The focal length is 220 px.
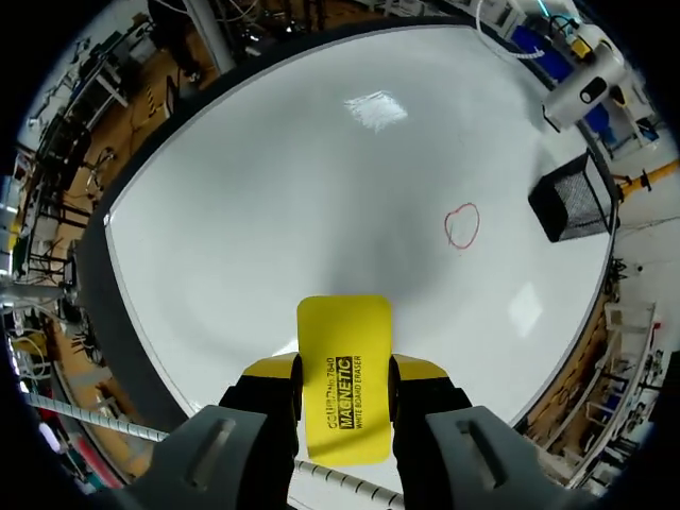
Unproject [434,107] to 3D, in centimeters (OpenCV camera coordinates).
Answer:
(10.6, -18.2, 20.8)

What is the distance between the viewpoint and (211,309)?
181mm

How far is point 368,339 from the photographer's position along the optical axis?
0.10 m

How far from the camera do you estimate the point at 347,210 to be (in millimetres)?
192

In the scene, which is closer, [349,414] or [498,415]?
[349,414]

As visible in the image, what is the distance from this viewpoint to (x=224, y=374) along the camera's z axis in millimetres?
174

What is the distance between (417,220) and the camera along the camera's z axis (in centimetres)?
19.3

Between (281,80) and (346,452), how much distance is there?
14.16 inches

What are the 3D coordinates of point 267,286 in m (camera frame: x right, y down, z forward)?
(-0.067, 0.023, 0.184)

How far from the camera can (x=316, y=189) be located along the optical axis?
0.19 m

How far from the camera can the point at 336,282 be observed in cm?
18.6

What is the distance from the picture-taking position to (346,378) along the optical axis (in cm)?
9.5

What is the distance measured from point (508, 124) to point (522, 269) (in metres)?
0.21

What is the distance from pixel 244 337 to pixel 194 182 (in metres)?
0.17

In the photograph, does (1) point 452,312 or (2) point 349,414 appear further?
(1) point 452,312

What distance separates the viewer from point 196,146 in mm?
197

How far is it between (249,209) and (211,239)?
0.155ft

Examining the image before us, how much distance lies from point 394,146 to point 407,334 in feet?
0.59

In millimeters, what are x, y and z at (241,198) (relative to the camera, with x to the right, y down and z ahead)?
(-98, -59, 191)

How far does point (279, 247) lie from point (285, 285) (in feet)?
0.11
